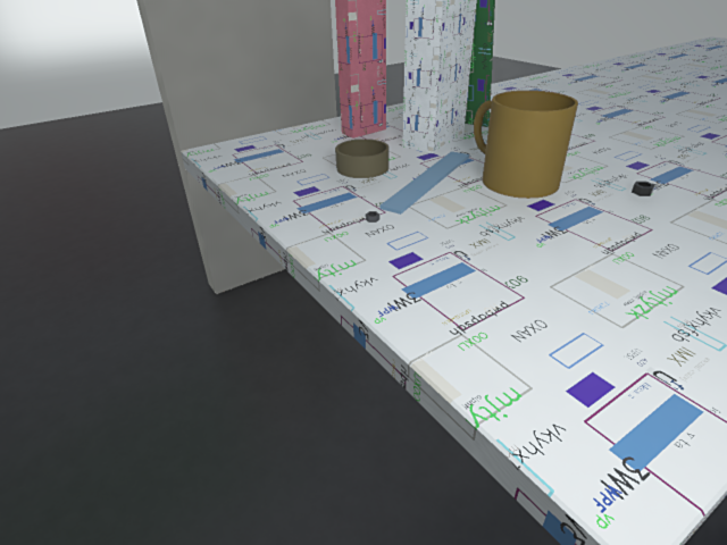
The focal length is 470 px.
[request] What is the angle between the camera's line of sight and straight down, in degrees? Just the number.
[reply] 56
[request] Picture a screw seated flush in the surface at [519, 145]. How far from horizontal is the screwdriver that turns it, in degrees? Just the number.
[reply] 0
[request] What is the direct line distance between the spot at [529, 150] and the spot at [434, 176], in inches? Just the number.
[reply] 4.6
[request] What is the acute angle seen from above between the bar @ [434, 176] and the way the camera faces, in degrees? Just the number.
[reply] 33
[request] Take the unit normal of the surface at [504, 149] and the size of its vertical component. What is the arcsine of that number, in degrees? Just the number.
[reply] 0
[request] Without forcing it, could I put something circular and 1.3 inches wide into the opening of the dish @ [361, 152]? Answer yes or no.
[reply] yes
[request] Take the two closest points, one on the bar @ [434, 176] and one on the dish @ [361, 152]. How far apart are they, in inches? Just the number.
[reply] 1.8
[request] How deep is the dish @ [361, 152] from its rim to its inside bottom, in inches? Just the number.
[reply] 0.8
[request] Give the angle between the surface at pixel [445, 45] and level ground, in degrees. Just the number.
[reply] 90
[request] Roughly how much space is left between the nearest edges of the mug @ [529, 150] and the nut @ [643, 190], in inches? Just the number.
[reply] 3.0
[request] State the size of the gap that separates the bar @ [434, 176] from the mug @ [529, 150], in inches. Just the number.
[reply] 1.1
